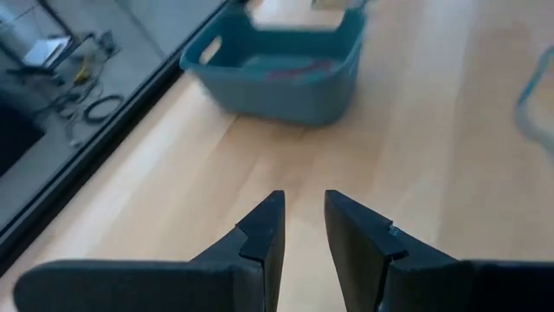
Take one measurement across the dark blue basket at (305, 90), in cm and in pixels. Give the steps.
True size ≈ 14.9 cm
Edges: (180, 65), (356, 67)
Size in pixels = √((356 − 180)² + (67 − 65)²) = 176 px
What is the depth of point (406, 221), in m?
0.18
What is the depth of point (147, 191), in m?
0.25
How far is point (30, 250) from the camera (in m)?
0.24
